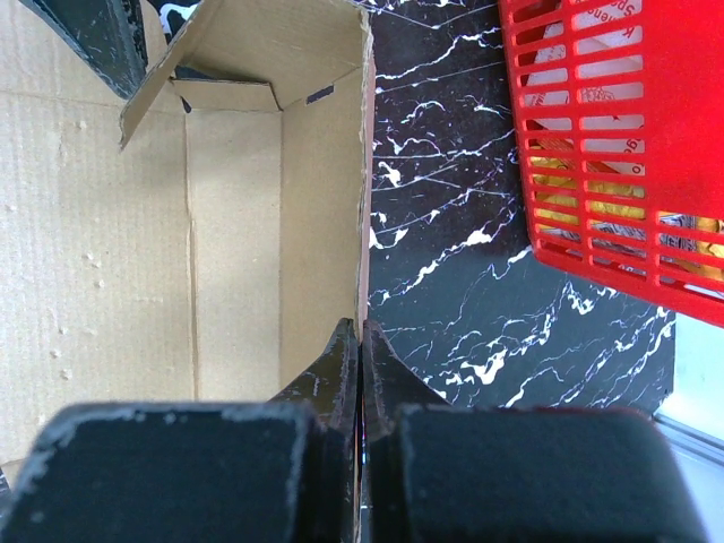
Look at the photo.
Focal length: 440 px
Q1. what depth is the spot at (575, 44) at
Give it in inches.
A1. 10.8

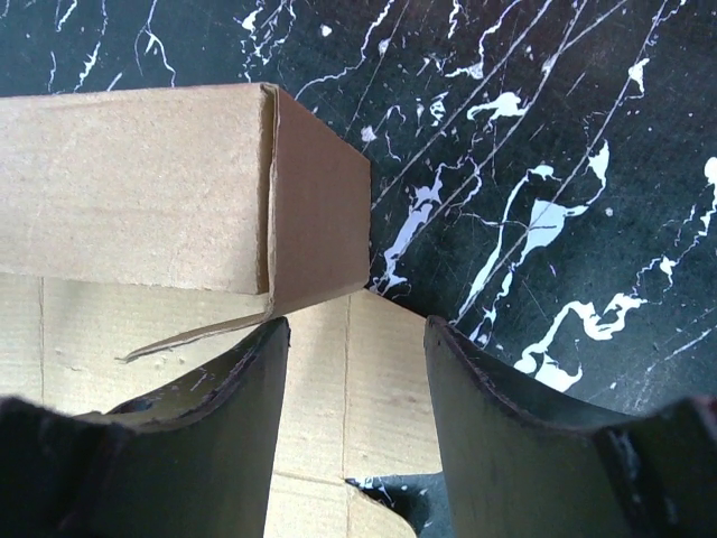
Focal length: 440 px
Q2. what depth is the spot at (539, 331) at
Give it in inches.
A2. 6.8

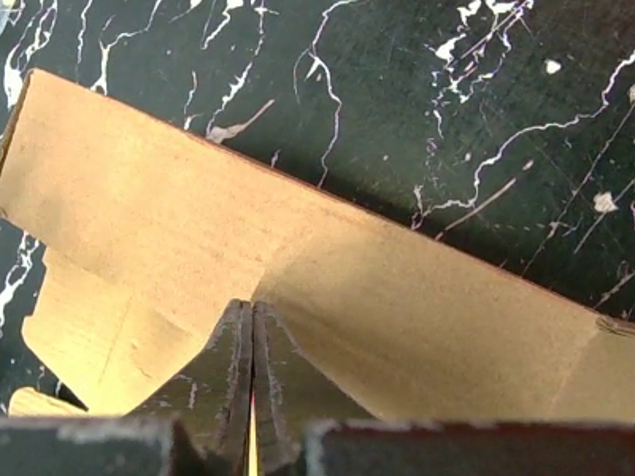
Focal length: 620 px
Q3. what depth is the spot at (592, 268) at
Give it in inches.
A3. 8.1

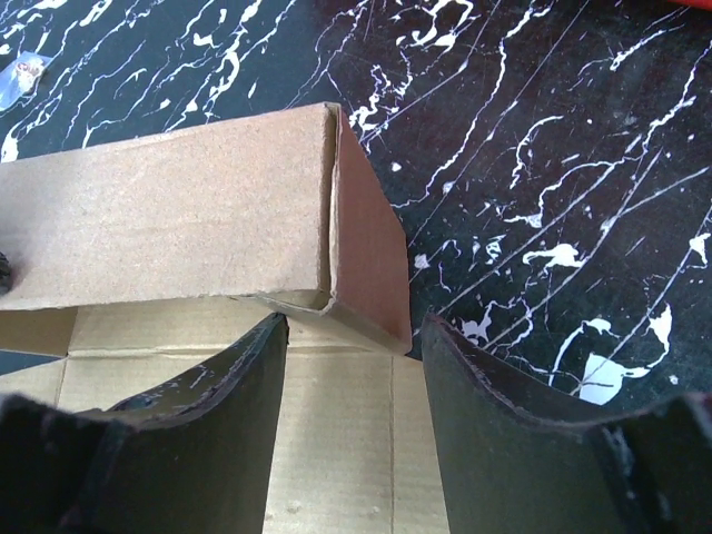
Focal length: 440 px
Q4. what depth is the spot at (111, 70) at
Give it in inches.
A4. 11.2

